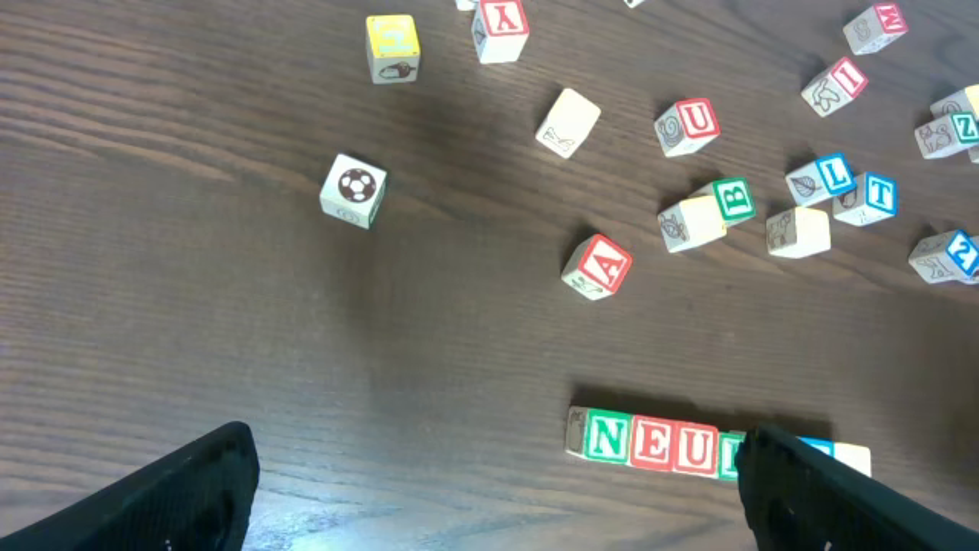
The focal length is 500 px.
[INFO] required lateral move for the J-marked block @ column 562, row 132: Right
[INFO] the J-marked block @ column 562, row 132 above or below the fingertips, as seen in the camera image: Above
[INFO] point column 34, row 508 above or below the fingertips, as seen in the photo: Below
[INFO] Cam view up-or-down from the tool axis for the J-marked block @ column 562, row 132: Up
